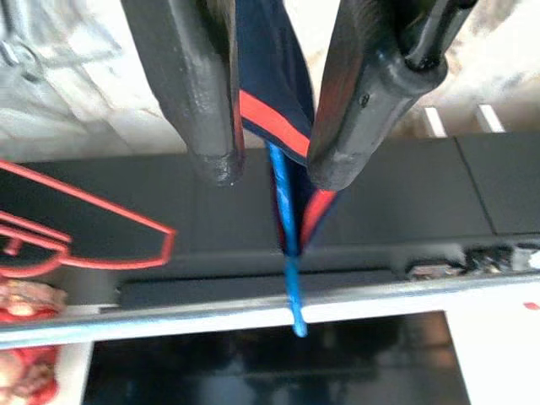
<question>Tell me the distance from the viewpoint to the point at (503, 275). (Unit: centimeters) Answer in JSON.</question>
<answer>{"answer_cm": 21.5}</answer>
<question>Can you see whether the point at (498, 234) or the point at (130, 81) is farther from the camera? Answer in JSON.</question>
<answer>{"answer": "point at (130, 81)"}</answer>
<question>Could you estimate how far the point at (483, 154) is from the camera in centimeters? Answer in JSON.</question>
<answer>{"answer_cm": 93.4}</answer>
<question>Estimate how far from the lens the point at (459, 278) is. (Unit: centimeters) Answer in JSON.</question>
<answer>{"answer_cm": 21.3}</answer>
<question>Camera distance of the point at (521, 57) in centimeters? Answer in JSON.</question>
<answer>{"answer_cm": 100.6}</answer>
